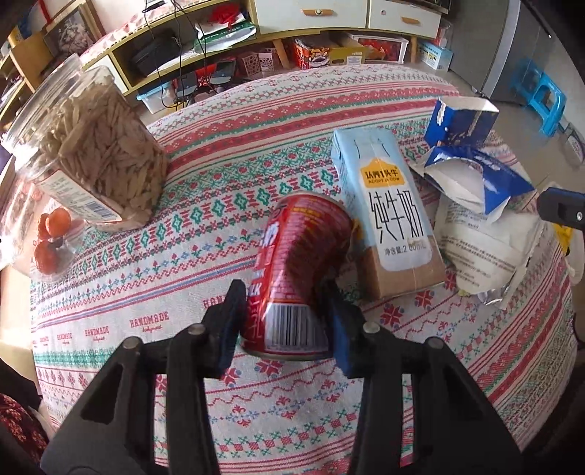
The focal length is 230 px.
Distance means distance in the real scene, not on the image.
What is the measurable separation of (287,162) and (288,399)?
0.18 m

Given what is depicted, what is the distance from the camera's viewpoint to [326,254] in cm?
9.8

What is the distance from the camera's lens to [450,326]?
0.12 meters

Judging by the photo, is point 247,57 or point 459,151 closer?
point 459,151

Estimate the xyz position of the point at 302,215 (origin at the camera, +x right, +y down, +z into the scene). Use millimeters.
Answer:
(9, -6, 99)

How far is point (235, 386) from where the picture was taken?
0.11m

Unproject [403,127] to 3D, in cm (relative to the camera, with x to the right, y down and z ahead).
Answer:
(12.6, -10.6, 19.2)

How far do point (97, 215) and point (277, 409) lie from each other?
20.0cm

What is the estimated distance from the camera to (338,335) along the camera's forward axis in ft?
0.25

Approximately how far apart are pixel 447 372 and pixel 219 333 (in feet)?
0.27

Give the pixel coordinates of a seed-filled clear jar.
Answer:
(91, 157)

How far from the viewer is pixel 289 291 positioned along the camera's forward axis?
8.6cm

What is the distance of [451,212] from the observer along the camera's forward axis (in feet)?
0.43

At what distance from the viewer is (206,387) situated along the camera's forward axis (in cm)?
11.4

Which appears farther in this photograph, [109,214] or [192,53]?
[192,53]

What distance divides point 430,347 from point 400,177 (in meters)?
0.10

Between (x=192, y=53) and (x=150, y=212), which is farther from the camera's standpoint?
(x=192, y=53)

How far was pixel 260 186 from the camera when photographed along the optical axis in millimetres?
175
